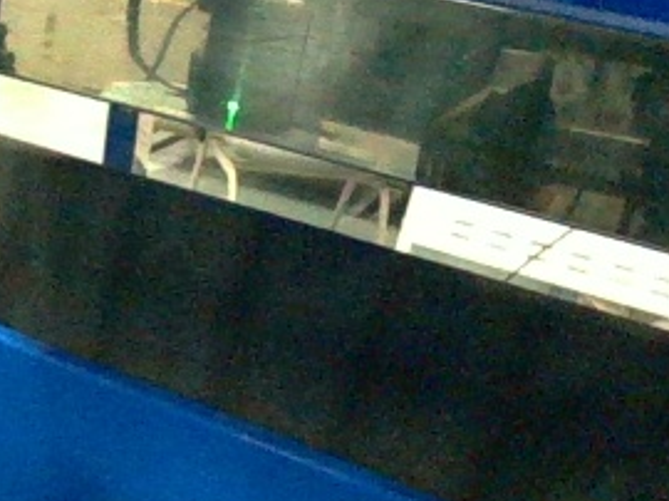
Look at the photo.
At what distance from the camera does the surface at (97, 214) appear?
About 55.7 centimeters.
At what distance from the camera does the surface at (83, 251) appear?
About 56.2 centimeters.
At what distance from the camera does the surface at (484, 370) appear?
About 49.7 centimeters.
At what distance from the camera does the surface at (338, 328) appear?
About 51.7 centimeters.
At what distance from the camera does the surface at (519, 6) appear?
About 18.8 centimeters.
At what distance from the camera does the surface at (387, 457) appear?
About 51.5 centimeters.
